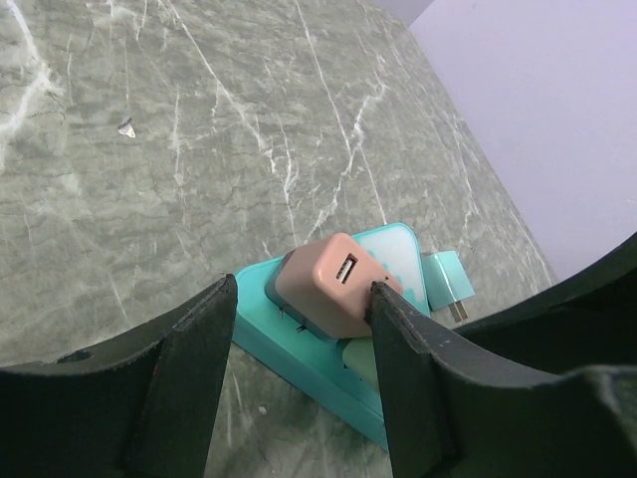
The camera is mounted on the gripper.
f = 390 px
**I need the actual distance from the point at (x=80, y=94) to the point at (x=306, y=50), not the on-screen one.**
Roughly 250 mm.

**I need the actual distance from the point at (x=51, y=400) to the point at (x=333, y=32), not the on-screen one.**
Roughly 493 mm.

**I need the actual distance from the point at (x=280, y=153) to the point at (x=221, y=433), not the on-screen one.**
Roughly 188 mm.

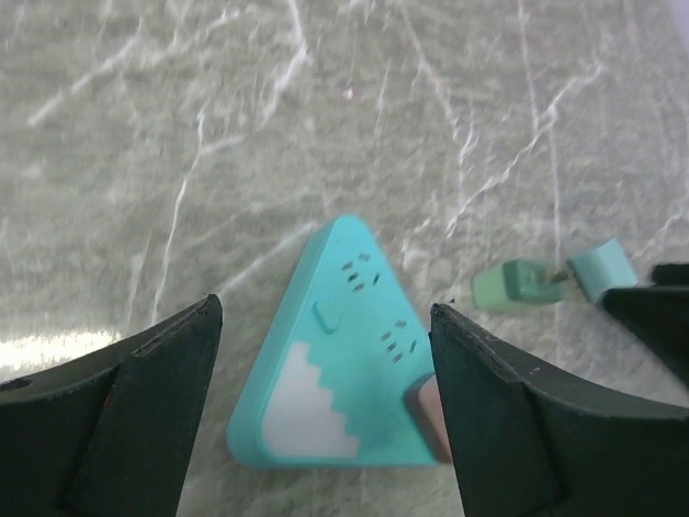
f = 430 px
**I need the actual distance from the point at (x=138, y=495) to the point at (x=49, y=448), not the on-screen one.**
Roughly 36 mm.

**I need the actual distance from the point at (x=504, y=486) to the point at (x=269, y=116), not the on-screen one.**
Roughly 250 mm.

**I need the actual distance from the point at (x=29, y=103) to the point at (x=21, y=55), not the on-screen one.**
Roughly 29 mm.

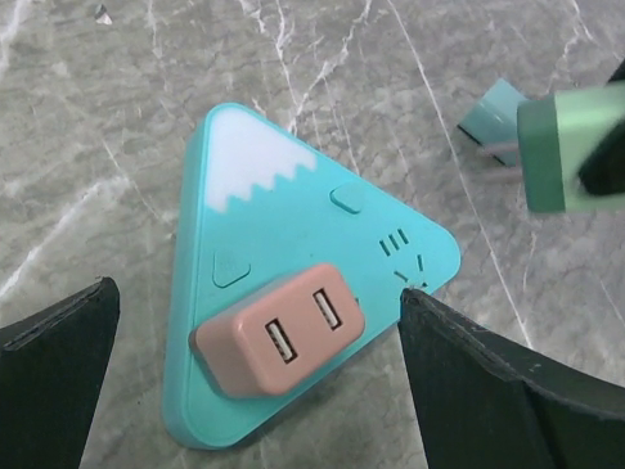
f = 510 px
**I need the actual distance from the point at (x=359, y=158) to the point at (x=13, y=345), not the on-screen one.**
Roughly 229 mm.

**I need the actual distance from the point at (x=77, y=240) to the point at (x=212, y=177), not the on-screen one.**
Roughly 69 mm.

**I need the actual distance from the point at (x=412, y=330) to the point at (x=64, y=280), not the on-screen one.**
Roughly 143 mm.

